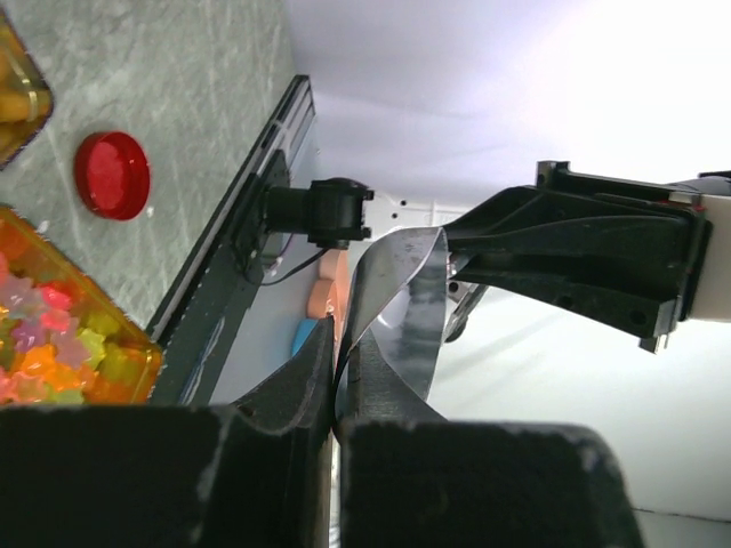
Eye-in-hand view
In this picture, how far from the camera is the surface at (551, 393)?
around 134.9 cm
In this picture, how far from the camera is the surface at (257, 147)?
around 59.5 cm
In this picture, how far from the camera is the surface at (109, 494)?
around 3.0 cm
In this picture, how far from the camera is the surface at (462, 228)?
around 25.0 cm
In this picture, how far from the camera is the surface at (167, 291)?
around 41.7 cm
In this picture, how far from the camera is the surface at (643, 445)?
around 147.3 cm
